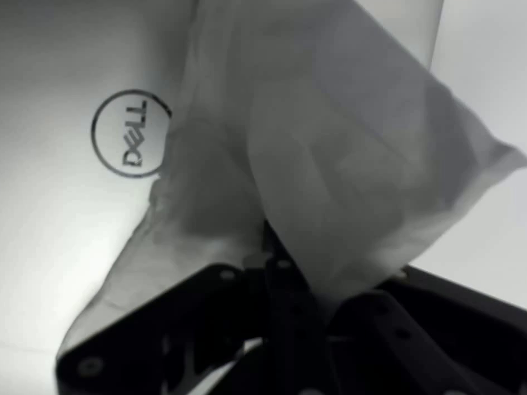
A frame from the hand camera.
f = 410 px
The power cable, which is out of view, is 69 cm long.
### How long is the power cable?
The power cable is 69 cm long.

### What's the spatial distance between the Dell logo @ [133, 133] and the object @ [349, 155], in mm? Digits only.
95

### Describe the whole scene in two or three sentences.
The black-and-white view looks past a dark gripper at the bottom, which is pinching a wrinkled, pale, thin material. Behind it is a light, smooth surface with a round printed mark on the left. The right side of the background is plain and pale.

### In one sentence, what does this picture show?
A dark gripper is holding a thin, crumpled, pale sheet over a light surface with a printed logo.

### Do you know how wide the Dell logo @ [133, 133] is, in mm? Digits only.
33

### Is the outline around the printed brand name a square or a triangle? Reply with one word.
Circle

